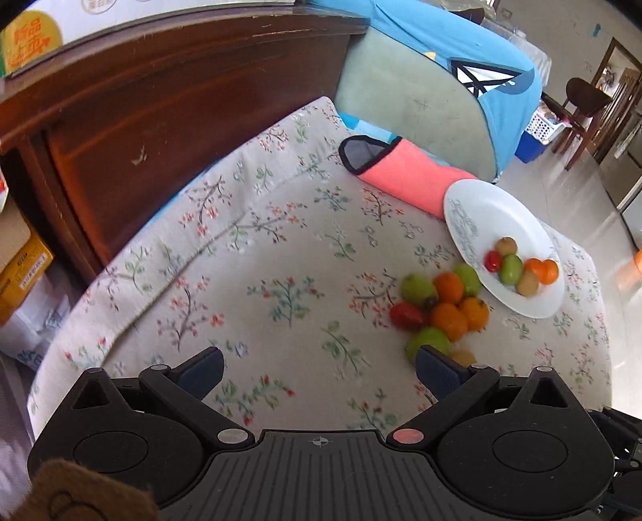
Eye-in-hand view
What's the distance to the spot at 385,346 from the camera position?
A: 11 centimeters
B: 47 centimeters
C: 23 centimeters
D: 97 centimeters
C
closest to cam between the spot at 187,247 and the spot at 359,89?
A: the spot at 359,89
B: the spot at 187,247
B
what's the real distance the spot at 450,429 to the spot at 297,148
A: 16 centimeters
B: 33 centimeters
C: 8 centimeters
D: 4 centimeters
B
